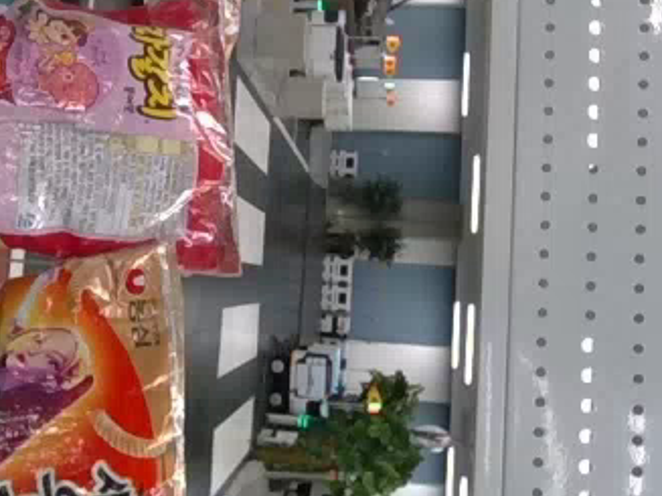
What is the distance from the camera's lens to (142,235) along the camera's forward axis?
0.433 m

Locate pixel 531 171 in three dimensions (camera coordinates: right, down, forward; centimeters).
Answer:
(11.0, -4.3, 45.7)

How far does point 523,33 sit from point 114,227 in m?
0.254

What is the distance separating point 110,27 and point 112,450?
0.227 m

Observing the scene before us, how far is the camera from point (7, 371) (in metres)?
0.382

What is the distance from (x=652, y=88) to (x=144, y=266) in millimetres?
295

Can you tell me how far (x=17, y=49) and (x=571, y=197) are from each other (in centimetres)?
30.8

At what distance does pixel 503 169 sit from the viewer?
18.03 inches

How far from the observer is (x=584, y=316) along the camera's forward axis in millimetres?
449

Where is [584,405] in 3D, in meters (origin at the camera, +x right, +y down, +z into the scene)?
(0.132, 0.083, 0.445)

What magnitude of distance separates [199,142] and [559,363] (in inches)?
9.10

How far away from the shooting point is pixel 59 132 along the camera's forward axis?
0.399 metres

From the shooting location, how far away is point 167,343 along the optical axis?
0.427 meters

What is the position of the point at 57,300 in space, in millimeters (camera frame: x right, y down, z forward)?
(-141, 28, 403)

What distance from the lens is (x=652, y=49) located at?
456 mm

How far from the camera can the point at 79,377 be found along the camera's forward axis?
0.396 metres

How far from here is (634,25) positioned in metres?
0.457

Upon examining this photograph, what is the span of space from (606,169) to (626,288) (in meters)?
0.065
